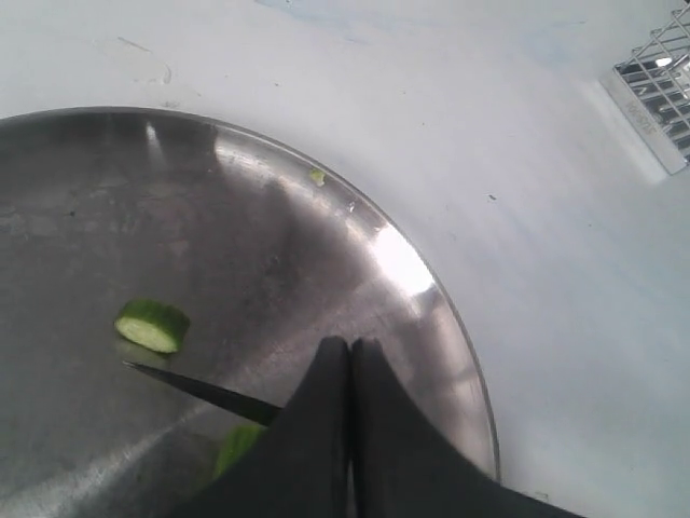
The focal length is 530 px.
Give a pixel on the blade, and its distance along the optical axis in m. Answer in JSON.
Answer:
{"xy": [206, 392], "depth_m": 0.210}

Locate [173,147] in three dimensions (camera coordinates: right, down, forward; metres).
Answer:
(-0.081, -0.042, 0.253)

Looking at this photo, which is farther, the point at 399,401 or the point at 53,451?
the point at 53,451

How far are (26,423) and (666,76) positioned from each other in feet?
1.750

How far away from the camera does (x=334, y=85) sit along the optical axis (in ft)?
1.083

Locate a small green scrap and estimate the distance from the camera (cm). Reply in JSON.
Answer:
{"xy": [318, 176], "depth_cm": 26.9}

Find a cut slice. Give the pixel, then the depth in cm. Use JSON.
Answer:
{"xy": [152, 327], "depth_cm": 19.3}

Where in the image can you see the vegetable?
(238,445)

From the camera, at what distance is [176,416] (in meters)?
0.203

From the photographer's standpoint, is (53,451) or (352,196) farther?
(352,196)

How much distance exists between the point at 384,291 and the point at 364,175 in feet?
0.236

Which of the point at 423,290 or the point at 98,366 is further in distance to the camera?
the point at 423,290

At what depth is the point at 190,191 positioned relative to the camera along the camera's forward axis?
251 mm

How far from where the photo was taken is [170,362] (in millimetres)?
212

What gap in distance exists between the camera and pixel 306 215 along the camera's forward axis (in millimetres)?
268

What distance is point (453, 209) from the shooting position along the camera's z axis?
31.2cm

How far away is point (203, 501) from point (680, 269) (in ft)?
1.294

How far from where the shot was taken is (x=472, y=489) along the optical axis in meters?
0.064

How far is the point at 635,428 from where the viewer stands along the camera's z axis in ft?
0.929

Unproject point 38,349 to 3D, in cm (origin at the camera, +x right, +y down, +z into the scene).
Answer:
(-11.1, 4.2, 19.6)

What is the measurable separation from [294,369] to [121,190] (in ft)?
0.361
